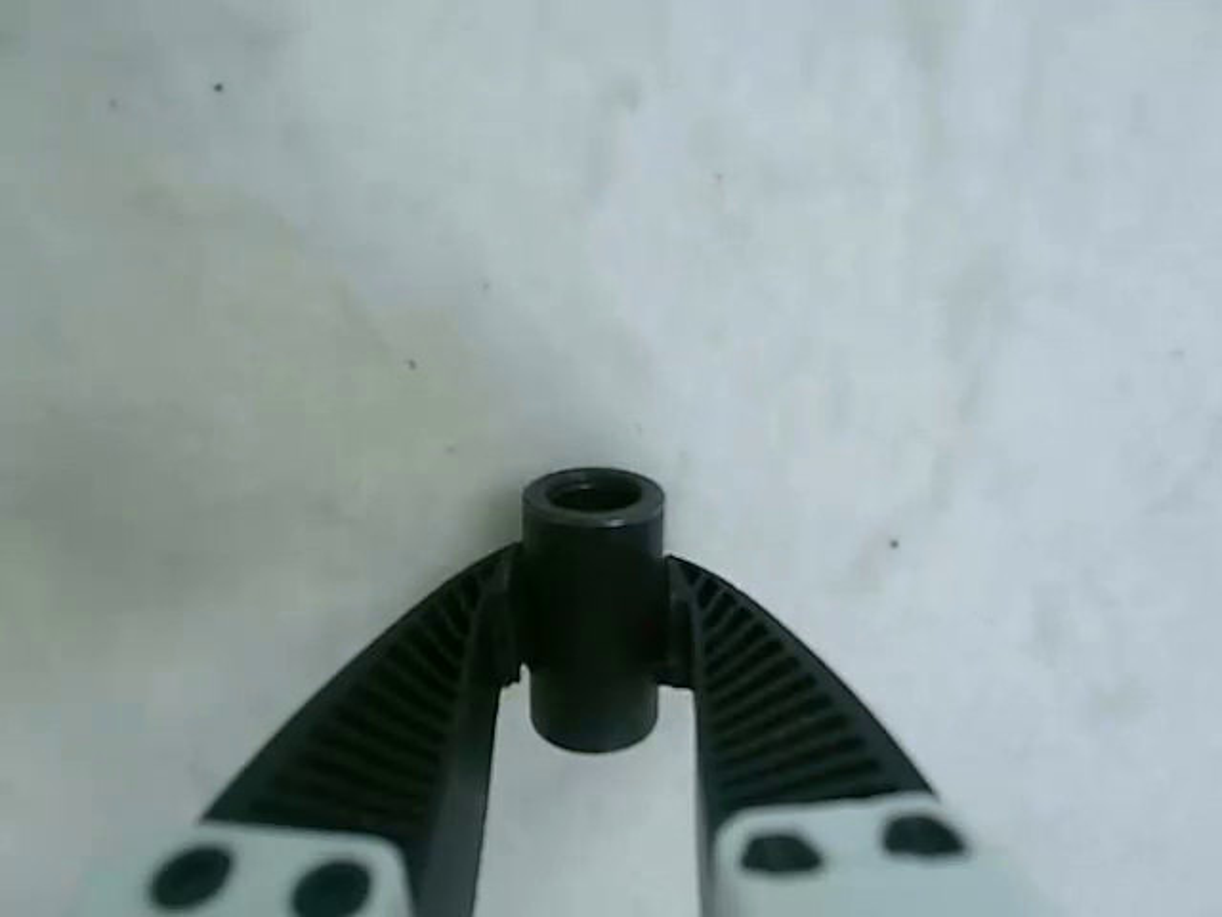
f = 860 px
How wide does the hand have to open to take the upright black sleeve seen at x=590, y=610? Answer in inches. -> About 0.9 inches.
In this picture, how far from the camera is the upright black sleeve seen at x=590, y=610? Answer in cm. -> Roughly 11.5 centimeters from the viewpoint.
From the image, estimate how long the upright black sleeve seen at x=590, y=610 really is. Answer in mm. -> 40 millimeters, roughly.
